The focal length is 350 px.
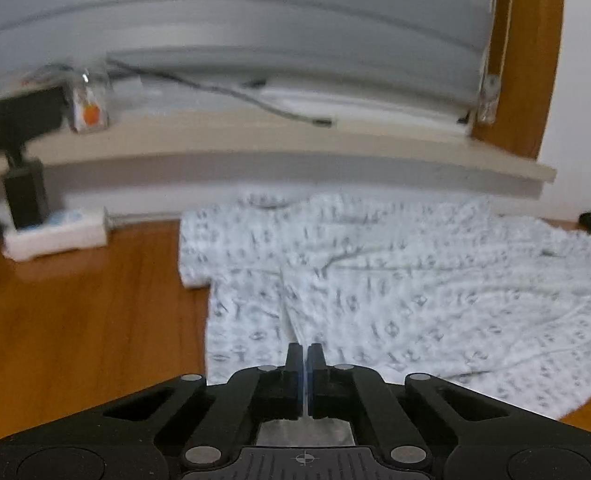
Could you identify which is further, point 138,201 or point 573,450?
point 138,201

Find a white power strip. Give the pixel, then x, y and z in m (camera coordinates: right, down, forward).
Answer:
[56,232], at (-0.248, -0.012, 0.302)

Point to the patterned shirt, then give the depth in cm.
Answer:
(392,294), 29.3 cm

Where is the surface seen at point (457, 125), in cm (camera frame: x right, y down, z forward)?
(28.9, -21.2, 56.4)

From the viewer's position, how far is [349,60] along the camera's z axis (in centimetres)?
45.2

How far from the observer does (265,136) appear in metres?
0.365

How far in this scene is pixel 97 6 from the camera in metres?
0.329

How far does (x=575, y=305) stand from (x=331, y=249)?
0.935 ft

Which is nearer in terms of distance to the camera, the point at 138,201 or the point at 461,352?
the point at 461,352

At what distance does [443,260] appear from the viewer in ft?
1.145

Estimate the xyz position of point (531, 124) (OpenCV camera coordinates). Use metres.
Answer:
(0.393, -0.204, 0.470)

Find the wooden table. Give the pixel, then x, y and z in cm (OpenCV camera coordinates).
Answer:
(65,321), at (-18.3, 6.1, 22.9)

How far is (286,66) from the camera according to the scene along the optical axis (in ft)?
1.433

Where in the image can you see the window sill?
(298, 144)

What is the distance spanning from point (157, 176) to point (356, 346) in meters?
0.301

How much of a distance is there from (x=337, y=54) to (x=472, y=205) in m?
0.298

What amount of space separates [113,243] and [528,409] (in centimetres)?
40.5

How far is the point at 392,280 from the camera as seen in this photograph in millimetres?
312

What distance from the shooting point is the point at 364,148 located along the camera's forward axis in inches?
15.73

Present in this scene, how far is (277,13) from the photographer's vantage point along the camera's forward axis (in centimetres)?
39.9
